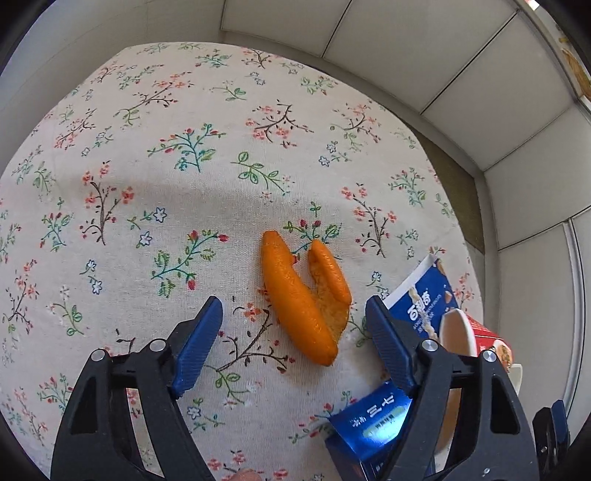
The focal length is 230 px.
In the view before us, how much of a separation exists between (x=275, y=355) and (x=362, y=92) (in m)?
0.85

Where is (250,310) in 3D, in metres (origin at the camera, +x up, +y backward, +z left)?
(-0.040, -0.127, 0.026)

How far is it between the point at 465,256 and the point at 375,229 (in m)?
0.13

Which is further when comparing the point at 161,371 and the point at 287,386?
the point at 287,386

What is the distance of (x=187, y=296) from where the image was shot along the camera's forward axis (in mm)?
118

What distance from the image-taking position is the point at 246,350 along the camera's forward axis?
11.9 centimetres

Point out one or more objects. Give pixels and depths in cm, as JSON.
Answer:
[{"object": "orange peel", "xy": [305, 300], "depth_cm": 12.0}]

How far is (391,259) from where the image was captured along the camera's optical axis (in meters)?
0.17

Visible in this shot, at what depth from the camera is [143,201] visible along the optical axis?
0.401 feet

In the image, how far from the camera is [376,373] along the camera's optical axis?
135 millimetres

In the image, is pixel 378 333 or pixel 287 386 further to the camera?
pixel 287 386

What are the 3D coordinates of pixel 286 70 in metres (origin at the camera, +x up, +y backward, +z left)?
(0.183, -0.194, 0.010)

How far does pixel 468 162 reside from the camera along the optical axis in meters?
0.72

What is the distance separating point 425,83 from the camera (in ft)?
1.71

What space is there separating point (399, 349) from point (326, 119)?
0.633 feet

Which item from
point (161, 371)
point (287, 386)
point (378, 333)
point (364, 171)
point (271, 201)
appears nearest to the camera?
point (161, 371)

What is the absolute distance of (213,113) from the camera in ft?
0.50

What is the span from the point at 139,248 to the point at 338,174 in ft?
0.50
